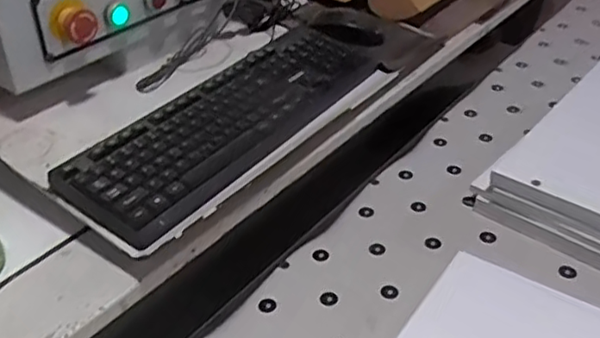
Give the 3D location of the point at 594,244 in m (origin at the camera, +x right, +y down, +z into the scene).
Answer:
(0.339, 0.087, 0.726)

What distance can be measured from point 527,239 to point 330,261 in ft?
0.801

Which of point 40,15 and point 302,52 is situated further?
point 302,52

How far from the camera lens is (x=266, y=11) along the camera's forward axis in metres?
0.925

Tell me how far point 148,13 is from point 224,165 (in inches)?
9.58

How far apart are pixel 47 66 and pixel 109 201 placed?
200 mm

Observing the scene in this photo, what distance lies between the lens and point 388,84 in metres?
0.845

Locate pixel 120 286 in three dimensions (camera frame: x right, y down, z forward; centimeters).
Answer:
(-16.8, 11.0, 58.8)

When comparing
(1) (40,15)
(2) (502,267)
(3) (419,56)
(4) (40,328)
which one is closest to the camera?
(4) (40,328)

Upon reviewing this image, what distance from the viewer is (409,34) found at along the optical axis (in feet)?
3.090

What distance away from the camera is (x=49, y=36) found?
68.3cm

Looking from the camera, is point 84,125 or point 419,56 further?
point 419,56

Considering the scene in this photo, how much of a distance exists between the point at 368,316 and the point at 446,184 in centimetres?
26.2

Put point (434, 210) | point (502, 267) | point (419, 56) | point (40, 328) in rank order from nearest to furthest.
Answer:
point (40, 328), point (502, 267), point (434, 210), point (419, 56)

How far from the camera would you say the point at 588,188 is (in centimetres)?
111.1

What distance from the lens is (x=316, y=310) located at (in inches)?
27.99

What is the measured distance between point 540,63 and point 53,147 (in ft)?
2.636

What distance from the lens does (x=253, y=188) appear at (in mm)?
682

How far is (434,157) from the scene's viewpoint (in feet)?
3.024

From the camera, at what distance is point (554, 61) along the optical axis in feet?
3.572

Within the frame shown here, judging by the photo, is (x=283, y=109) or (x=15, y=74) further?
(x=283, y=109)

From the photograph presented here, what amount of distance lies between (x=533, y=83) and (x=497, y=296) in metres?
0.470

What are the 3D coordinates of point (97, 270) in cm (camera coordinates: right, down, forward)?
(-19.4, 9.7, 60.4)
